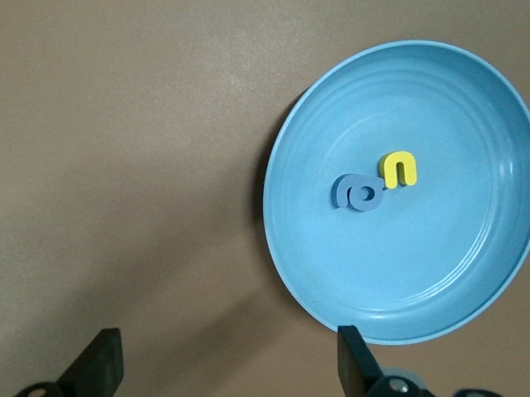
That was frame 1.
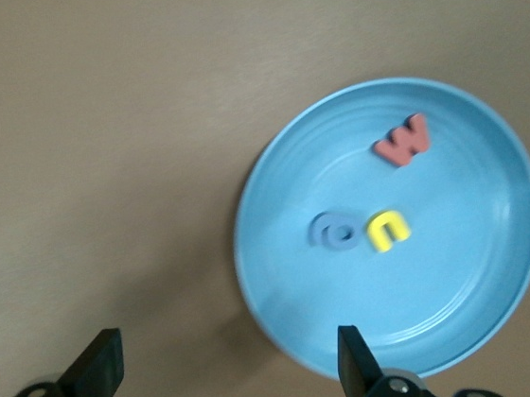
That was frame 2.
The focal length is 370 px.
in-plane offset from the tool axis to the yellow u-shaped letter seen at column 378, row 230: Right 9 cm; up 3 cm.
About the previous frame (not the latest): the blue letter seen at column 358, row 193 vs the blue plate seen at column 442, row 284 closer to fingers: The blue letter.
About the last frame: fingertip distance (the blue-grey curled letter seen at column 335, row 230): 11 cm.
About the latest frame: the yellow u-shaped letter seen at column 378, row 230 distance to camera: 24 cm.
